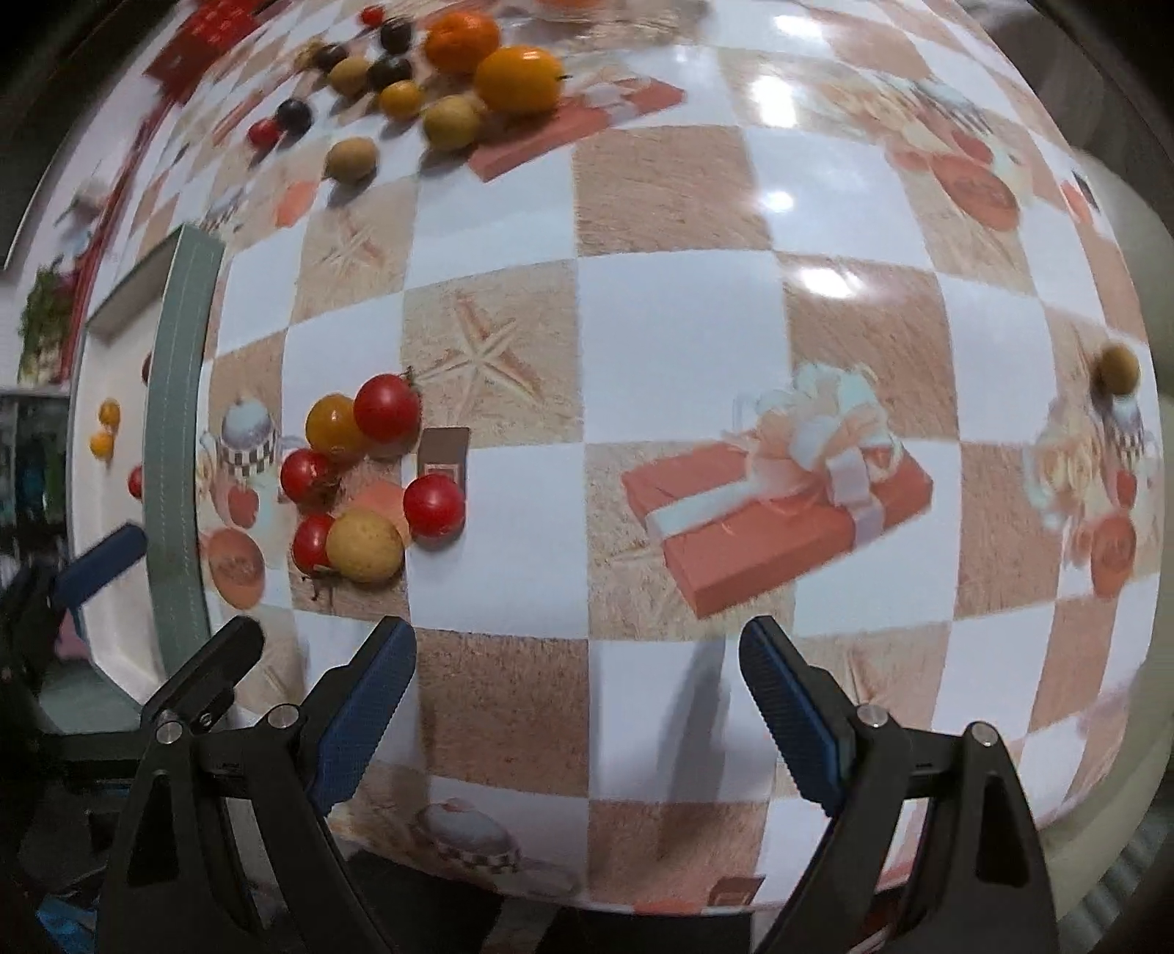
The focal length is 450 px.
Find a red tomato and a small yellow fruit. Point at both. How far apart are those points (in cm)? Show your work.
Red tomato: pixel (434, 501), depth ≈ 13.5 cm
Small yellow fruit: pixel (365, 548), depth ≈ 13.6 cm
Offset across the image ≈ 2.9 cm
Depth offset = 13.6 - 13.5 = 0.1 cm
Straight-line distance = √(offset across the image² + depth offset²) = √(2.9² + 0.1²) = 2.9 cm
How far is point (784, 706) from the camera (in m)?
0.081
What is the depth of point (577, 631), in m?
0.143
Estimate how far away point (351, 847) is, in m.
0.163
